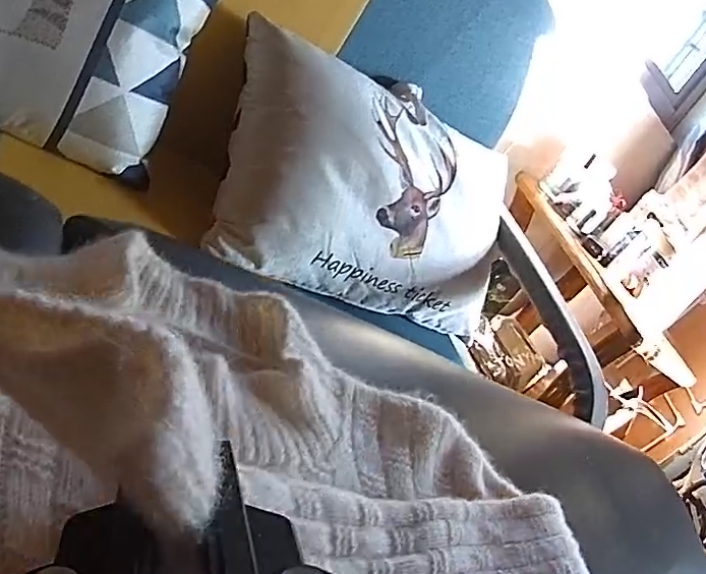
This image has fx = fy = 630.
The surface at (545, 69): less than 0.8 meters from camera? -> No
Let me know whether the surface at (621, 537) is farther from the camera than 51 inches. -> No
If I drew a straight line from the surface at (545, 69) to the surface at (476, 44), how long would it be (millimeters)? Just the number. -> 492
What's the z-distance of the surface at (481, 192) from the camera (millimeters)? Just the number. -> 968
